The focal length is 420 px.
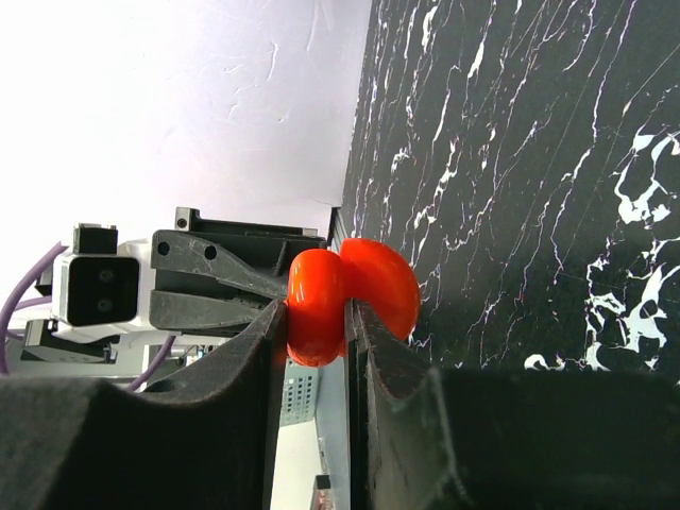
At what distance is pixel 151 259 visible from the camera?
23.8 cm

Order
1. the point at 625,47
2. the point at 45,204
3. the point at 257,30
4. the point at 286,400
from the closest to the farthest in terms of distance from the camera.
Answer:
the point at 625,47 < the point at 257,30 < the point at 45,204 < the point at 286,400

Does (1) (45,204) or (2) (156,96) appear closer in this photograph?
(2) (156,96)

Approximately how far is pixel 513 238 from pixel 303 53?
1.769 ft

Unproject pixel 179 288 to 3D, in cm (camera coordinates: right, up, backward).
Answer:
(-9.5, -1.7, -24.5)

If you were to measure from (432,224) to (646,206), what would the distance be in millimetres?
223

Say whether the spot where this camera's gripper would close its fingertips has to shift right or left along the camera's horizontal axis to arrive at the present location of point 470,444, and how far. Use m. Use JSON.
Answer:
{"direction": "right", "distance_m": 0.019}

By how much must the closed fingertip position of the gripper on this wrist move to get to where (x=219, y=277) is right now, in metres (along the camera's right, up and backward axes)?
(-0.055, 0.007, -0.069)

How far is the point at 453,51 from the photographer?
362mm

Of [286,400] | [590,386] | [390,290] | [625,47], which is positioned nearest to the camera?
[590,386]

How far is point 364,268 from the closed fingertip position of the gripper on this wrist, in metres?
0.022

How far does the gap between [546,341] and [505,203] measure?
3.77 inches

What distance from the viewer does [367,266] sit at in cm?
15.4

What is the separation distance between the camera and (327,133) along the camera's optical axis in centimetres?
75.0

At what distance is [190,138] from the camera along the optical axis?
72.1cm

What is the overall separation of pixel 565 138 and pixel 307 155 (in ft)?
1.919

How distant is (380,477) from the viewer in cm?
6.8

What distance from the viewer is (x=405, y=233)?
0.468 m

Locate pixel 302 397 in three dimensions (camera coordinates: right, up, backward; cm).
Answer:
(-9.5, -34.2, -102.8)

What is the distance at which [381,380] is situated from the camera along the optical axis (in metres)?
0.072

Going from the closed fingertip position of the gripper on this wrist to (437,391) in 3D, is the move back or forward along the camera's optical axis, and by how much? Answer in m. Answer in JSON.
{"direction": "back", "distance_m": 0.110}

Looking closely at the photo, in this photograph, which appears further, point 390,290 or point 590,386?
point 390,290

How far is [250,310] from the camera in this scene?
0.685 ft

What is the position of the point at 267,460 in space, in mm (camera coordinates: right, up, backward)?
(-17, -47, -97)

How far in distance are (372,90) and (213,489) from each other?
0.622m

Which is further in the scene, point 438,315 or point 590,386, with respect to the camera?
point 438,315

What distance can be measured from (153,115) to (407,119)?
1.487ft
